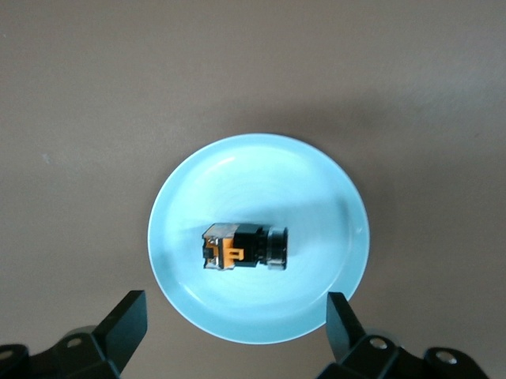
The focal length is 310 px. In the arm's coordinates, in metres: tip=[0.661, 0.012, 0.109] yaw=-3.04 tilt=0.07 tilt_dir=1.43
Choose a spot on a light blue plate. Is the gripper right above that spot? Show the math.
Light blue plate: pixel (271, 179)
Where the gripper would land: (243, 259)
Error right in the picture ≈ 0.024 m
Error up in the picture ≈ 0.057 m
Picture right, in the arm's axes = (cos(yaw), sin(yaw)) = (cos(-3.04), sin(-3.04)) = (-0.995, -0.101)
Picture up, in the arm's axes = (-sin(yaw), cos(yaw)) = (0.101, -0.995)
Move = error right × picture right + error up × picture up = 0.024 × (-0.995, -0.101) + 0.057 × (0.101, -0.995) = (-0.018, -0.059) m
New position = tip + move = (0.661, 0.012) + (-0.018, -0.059) = (0.643, -0.047) m
Distance to move = √((-0.018)² + (-0.059)²) = 0.062 m
Lined up (within 0.02 m)? 0.062 ≥ 0.02, so no
